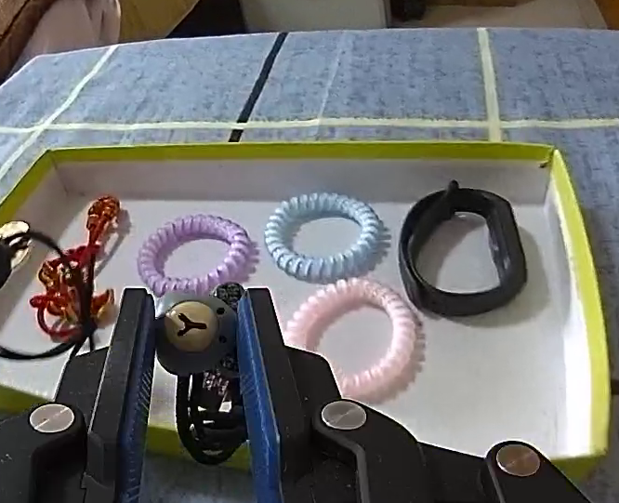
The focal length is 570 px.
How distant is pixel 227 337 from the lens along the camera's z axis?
11.8 centimetres

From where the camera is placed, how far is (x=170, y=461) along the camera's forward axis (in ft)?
0.658

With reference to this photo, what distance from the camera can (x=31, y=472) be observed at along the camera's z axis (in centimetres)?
6.3

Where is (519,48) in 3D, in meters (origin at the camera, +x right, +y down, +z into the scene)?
(0.152, -0.133, 0.364)

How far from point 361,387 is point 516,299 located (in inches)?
3.04

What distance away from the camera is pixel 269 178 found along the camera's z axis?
28.7 centimetres

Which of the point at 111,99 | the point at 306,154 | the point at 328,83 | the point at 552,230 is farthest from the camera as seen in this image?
the point at 111,99

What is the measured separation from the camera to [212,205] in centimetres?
29.9

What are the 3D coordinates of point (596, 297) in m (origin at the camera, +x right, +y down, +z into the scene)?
(0.104, 0.020, 0.188)

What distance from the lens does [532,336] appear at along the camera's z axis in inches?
8.63

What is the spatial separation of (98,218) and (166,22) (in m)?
0.970

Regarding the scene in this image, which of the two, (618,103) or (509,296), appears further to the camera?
(618,103)

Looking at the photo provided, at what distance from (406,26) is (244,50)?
1.191m

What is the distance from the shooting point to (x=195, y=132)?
0.349m

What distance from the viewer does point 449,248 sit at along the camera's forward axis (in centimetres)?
25.5

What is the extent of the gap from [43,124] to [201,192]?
17.5 centimetres

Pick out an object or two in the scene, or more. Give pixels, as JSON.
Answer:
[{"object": "black cord bracelet", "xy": [209, 415]}]

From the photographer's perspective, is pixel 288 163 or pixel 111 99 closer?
pixel 288 163
